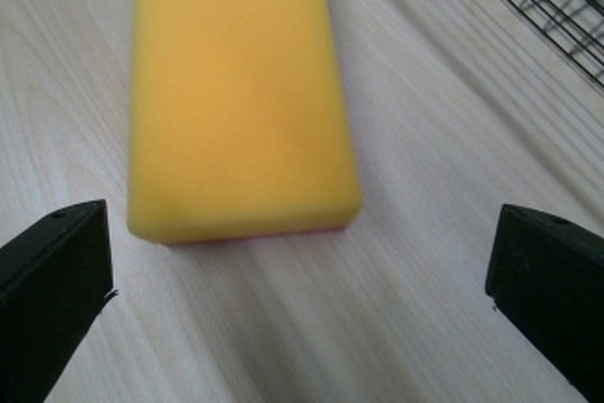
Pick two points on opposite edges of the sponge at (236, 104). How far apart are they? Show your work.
Physical size: about 6.8 cm
Opposite edges: (132, 104), (343, 104)
Size in the image = 343 - 132 = 211 px
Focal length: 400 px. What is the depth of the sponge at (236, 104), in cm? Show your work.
Depth = focal length * physical size / size in the image = 400 * 6.8 / 211 = 12.9 cm
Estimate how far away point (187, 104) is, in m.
0.13
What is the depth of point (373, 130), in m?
0.15
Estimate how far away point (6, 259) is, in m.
0.06
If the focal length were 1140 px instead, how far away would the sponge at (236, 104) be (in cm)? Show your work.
Depth = focal length * physical size / size in the image = 1140 * 6.8 / 211 = 36.7 cm
